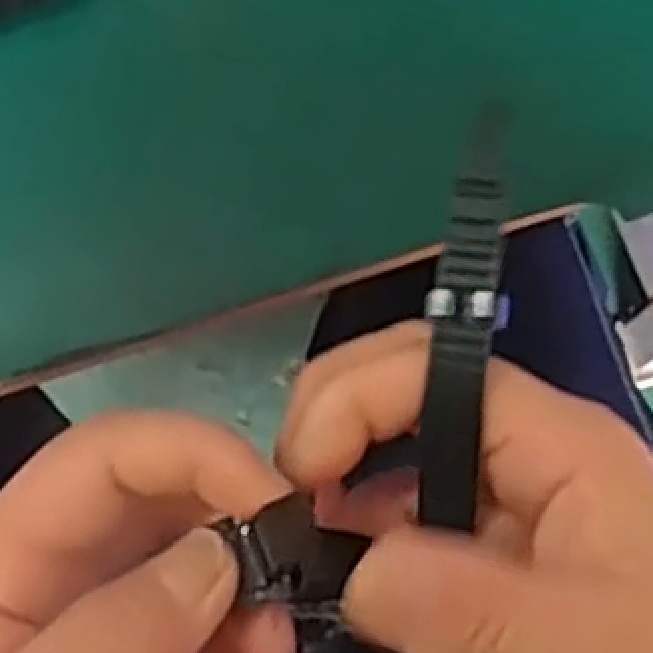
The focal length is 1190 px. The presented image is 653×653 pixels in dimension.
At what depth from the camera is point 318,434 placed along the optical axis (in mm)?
250

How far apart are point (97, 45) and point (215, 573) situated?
0.18 metres

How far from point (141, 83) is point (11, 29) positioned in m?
0.04

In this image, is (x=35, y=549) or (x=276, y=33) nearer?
(x=35, y=549)

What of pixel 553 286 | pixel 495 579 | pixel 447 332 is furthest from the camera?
pixel 553 286

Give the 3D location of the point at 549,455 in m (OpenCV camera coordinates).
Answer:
(0.046, 0.026, 0.250)

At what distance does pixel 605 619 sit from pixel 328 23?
20.1 cm

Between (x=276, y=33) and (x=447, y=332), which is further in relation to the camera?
(x=276, y=33)

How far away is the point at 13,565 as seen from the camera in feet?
0.75

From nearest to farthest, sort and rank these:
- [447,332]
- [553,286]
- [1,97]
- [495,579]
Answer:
[495,579] → [447,332] → [1,97] → [553,286]

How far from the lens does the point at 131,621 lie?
0.745 feet

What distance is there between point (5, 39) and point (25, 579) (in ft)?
0.60

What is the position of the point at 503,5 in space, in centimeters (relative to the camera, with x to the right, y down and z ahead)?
(5.3, -9.7, 35.4)

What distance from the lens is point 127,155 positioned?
1.155 feet

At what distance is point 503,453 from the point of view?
25.4 cm

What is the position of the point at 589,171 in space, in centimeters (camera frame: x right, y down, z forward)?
(7.5, -4.4, 34.0)

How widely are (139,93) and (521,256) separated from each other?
0.21 m

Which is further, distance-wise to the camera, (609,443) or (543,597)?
(609,443)

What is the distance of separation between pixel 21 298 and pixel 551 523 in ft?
0.56

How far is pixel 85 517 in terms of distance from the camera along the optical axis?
23.2 centimetres

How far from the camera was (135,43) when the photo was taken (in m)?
0.35

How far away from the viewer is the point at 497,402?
0.827 ft

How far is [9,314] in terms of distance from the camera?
0.34 m
